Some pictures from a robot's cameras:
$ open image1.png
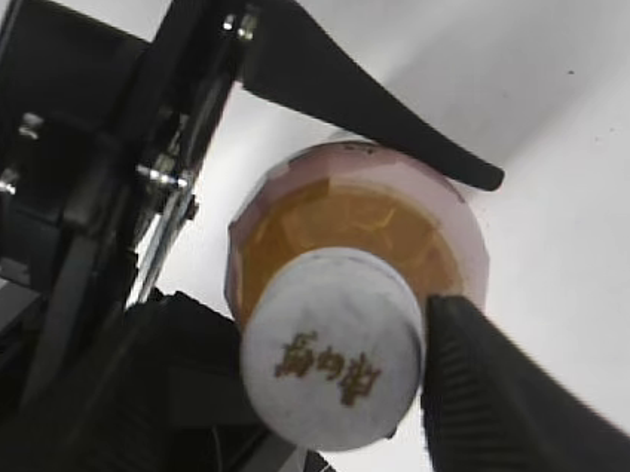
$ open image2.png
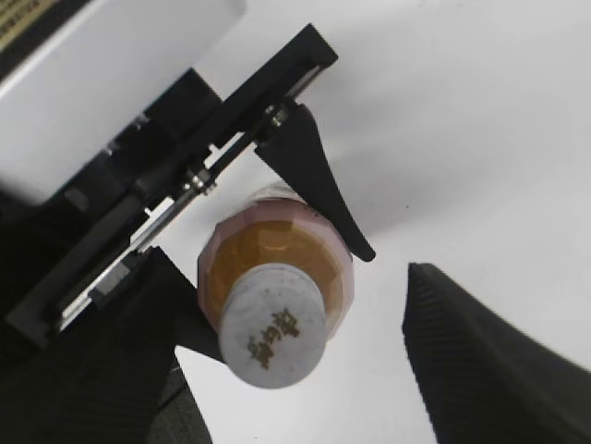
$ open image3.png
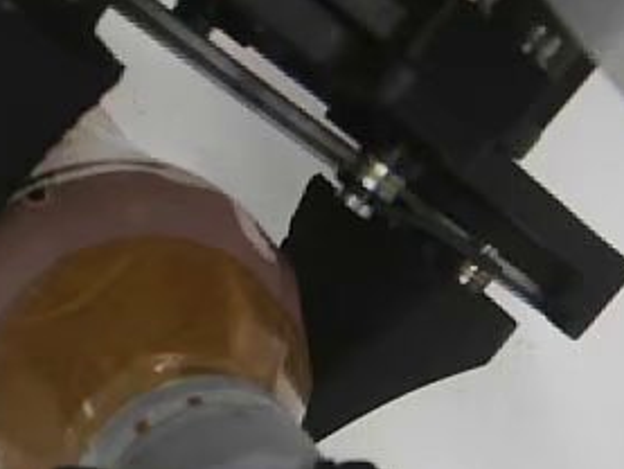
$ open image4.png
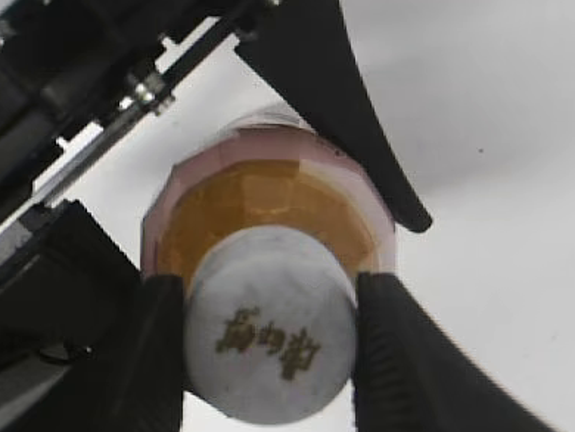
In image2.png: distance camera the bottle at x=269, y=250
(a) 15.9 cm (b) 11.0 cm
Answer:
a
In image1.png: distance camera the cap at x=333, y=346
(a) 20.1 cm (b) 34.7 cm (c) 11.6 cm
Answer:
c
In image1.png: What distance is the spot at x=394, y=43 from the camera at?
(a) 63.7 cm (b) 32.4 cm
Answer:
b
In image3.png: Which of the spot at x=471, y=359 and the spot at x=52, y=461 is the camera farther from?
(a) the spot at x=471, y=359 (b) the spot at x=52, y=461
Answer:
a
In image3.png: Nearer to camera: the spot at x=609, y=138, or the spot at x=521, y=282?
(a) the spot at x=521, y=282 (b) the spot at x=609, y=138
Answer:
a
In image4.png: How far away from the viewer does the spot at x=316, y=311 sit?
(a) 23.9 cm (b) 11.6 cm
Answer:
b
